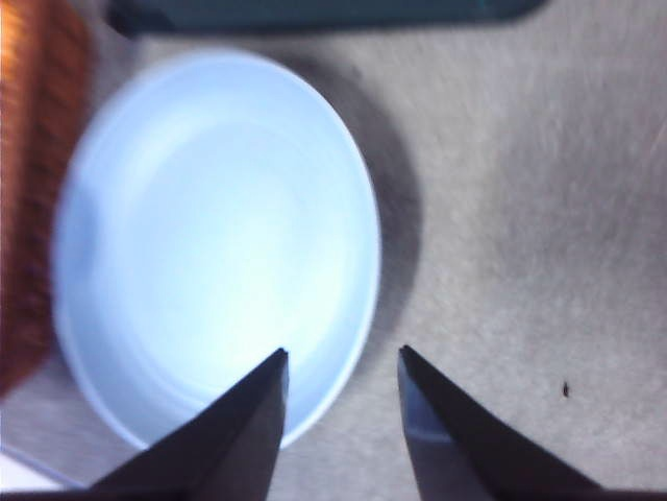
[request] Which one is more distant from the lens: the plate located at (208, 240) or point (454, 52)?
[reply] The plate located at (208, 240)
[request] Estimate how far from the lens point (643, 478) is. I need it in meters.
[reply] About 0.168 m
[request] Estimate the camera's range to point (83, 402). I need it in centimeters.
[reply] About 29.3 cm
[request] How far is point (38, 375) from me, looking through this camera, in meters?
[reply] About 0.310 m
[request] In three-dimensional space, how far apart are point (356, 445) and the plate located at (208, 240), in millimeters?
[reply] About 130 mm
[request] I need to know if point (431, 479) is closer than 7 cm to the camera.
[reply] Nope
